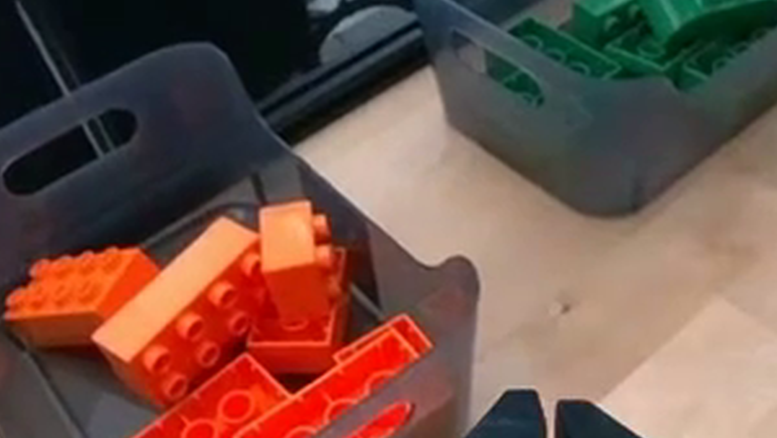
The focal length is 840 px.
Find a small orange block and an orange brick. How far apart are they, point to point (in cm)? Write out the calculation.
Small orange block: at (304, 263), depth ≈ 29.7 cm
Orange brick: at (291, 343), depth ≈ 31.6 cm
Offset in the image plane ≈ 3.1 cm
Depth offset = 31.6 − 29.7 = 1.9 cm
Straight-line distance = √(offset in the image plane² + depth offset²) = √(3.1² + 1.9²) = 3.6 cm
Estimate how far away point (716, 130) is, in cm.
37.4
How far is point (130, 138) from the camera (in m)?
0.360
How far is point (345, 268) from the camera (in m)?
0.338
